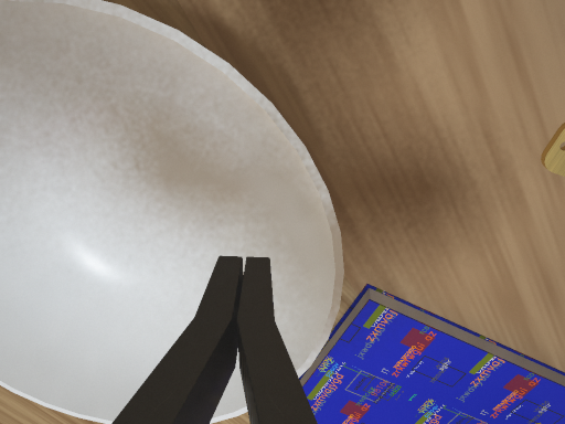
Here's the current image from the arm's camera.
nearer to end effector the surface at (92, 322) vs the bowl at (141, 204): the bowl
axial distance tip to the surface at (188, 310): 7.5cm
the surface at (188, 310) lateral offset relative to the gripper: left by 4.2cm
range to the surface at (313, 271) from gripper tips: 6.7cm
